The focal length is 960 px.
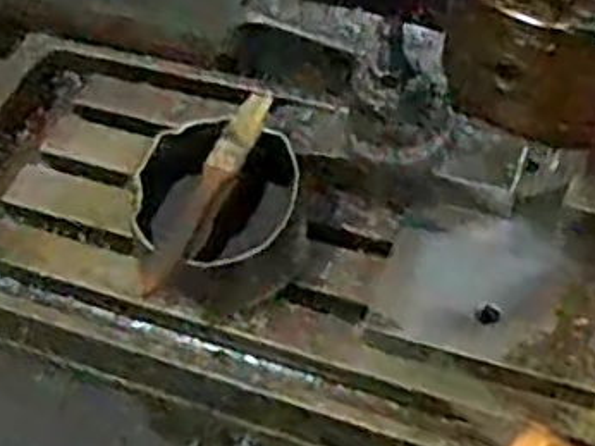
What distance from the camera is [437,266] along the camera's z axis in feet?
1.86

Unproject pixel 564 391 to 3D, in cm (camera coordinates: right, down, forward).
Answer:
(14.2, 9.0, 52.2)

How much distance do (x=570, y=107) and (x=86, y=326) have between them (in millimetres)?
317

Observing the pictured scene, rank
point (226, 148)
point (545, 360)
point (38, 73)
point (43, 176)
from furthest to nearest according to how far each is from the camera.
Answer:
1. point (38, 73)
2. point (43, 176)
3. point (226, 148)
4. point (545, 360)

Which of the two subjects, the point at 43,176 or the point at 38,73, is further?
the point at 38,73

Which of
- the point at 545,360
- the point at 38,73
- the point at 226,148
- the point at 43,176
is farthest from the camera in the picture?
the point at 38,73

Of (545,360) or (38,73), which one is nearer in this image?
(545,360)

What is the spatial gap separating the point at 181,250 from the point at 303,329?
9.2 centimetres

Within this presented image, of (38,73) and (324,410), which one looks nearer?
(324,410)

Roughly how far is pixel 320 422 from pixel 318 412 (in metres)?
0.02

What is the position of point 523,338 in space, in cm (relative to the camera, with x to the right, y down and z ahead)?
(12.3, 6.3, 53.4)

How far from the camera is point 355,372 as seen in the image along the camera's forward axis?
55.1 cm

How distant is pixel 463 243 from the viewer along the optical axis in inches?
22.56

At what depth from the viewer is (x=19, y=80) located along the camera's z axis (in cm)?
72.9

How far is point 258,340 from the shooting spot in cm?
55.8

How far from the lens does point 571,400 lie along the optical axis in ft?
1.71

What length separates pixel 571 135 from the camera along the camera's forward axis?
46.0cm

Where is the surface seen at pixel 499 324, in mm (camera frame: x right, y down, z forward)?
(112, 56, 540)

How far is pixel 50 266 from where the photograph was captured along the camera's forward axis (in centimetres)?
62.2

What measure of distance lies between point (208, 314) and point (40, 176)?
17.3cm

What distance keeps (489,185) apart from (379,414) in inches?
5.97

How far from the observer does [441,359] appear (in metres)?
0.54

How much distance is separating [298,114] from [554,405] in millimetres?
243
